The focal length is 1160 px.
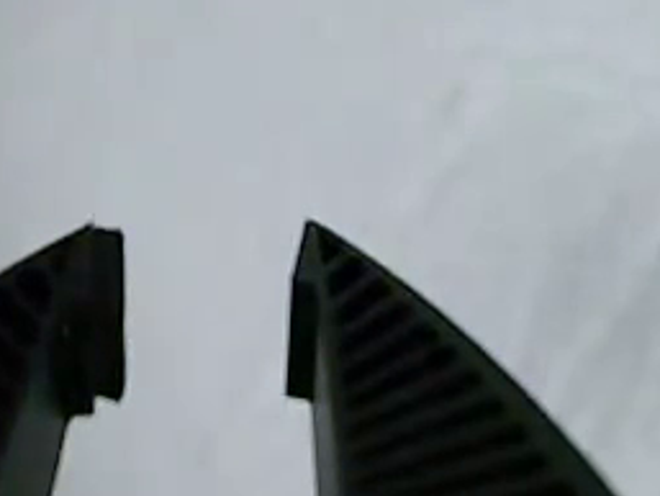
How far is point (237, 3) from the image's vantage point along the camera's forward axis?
185 millimetres

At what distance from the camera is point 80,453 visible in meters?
0.202

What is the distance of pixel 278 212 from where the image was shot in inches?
7.61

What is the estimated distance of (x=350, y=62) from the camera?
0.616 ft

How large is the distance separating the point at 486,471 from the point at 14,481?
40mm

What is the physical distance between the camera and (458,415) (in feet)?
0.341

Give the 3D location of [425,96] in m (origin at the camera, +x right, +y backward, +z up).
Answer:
(0.015, -0.189, 0.024)

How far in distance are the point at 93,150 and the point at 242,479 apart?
0.062 m

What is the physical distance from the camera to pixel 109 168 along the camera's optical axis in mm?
191

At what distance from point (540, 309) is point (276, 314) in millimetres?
43

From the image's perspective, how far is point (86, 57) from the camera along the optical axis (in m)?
0.187

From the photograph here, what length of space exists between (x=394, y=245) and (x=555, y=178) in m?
0.028

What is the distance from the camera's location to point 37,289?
0.123 m

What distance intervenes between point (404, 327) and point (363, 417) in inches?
0.62

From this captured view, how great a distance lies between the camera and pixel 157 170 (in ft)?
0.628

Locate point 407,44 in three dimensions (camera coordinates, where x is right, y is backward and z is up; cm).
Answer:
(1.3, -18.7, 3.3)

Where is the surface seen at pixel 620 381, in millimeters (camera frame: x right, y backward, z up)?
(46, -200, -21)
